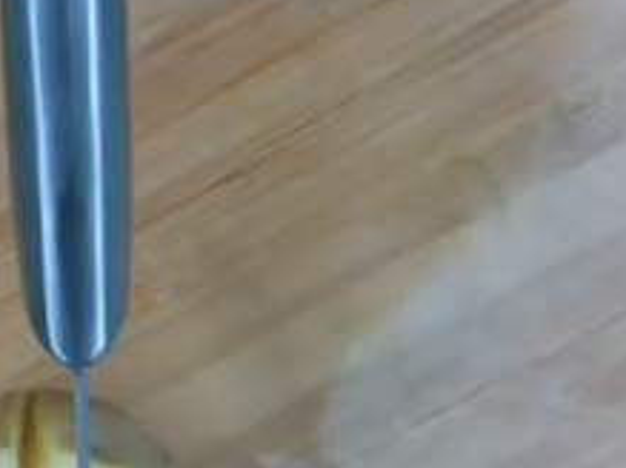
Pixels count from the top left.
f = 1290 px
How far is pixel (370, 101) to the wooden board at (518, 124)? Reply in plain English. The actual distance between pixel (370, 101) and the wooden board at (518, 124) is close to 3.8 centimetres.
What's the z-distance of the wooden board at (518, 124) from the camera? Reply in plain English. The wooden board at (518, 124) sits 34.0 centimetres from the camera.
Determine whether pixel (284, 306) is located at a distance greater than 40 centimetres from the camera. no
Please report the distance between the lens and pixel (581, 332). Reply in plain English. Looking through the camera, pixel (581, 332) is about 34.7 centimetres away.
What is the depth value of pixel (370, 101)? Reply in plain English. Along the camera's viewing axis, pixel (370, 101) is 33.2 centimetres out.
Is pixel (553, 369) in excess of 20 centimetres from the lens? yes
